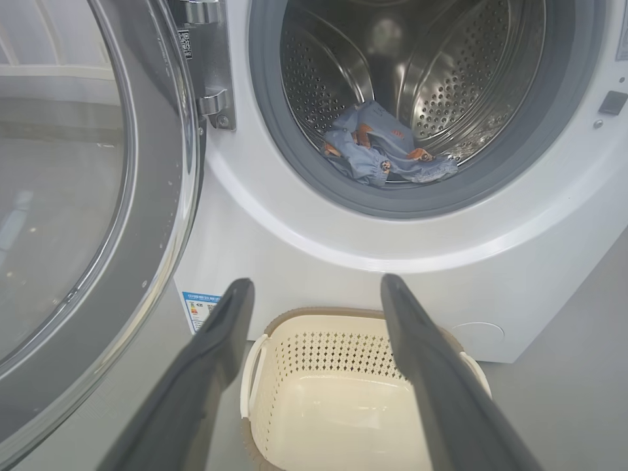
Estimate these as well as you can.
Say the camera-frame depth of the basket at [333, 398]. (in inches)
20.8 inches.
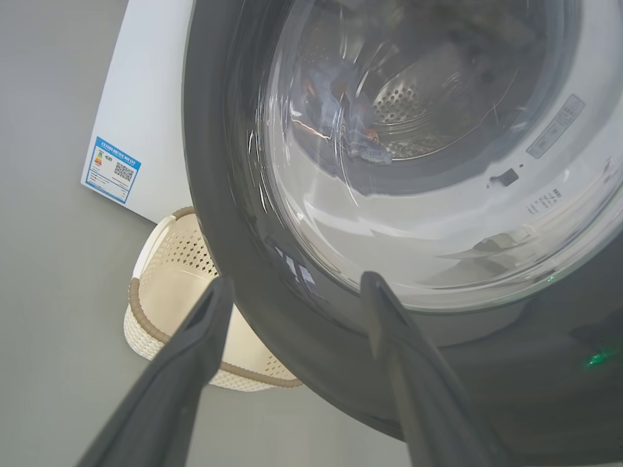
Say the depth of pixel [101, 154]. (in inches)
18.6 inches.
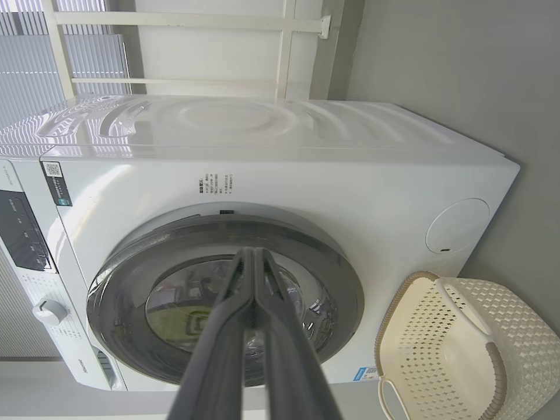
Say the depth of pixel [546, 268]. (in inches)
16.9 inches.
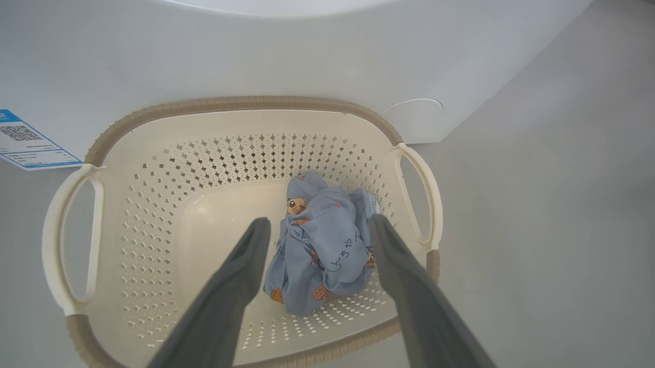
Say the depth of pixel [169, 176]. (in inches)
11.8 inches.
